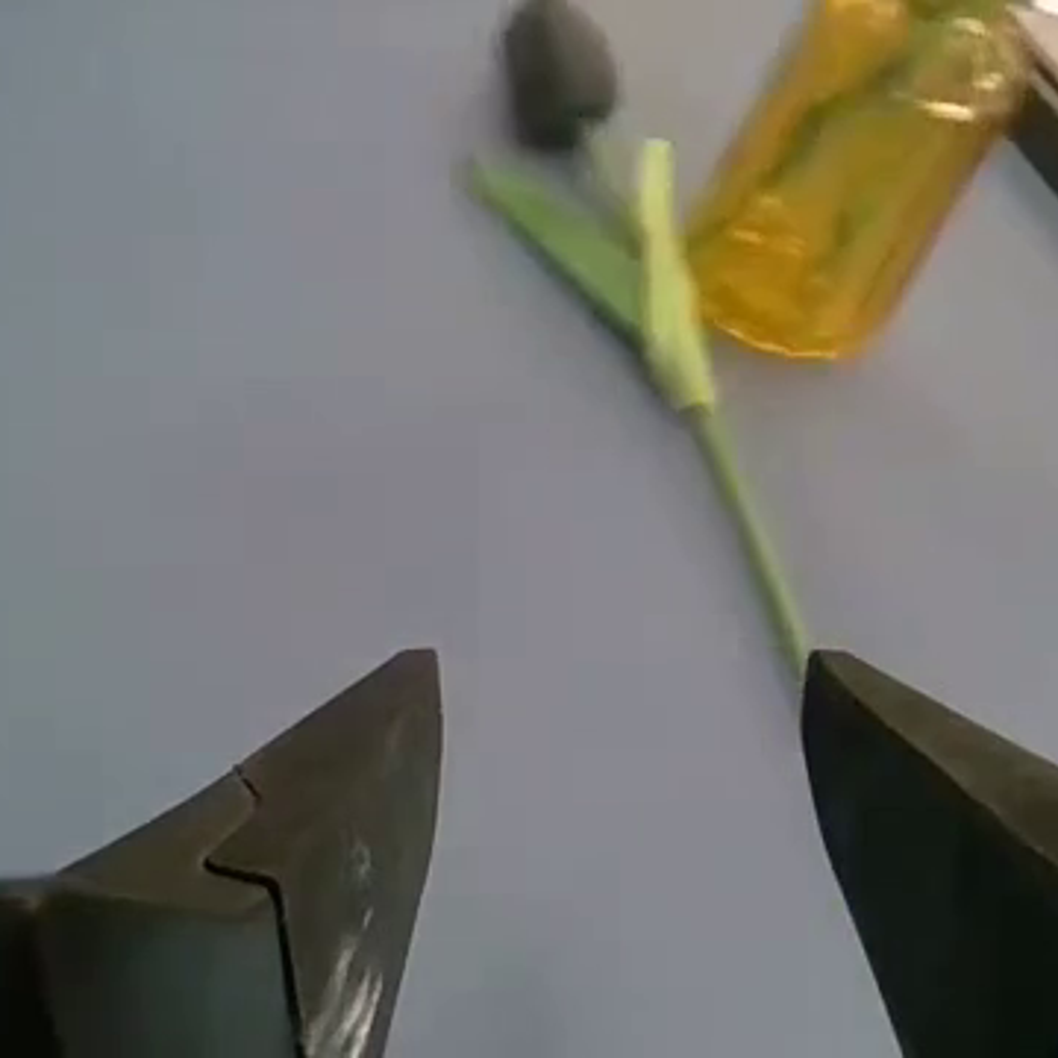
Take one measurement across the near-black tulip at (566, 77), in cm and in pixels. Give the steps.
Physical size ≈ 3.6 cm
Edge pixels: (504, 77), (615, 77)
Size in the image = 615 − 504 = 111 px
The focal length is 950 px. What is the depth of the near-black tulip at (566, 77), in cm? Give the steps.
Distance from the camera = focal length × physical size / size in the image = 950 × 3.6 / 111 = 30.8 cm
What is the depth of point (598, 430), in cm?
25.9
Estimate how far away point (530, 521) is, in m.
0.241
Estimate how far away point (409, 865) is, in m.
0.090
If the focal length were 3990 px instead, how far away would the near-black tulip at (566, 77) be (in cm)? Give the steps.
Distance from the camera = focal length × physical size / size in the image = 3990 × 3.6 / 111 = 129.4 cm
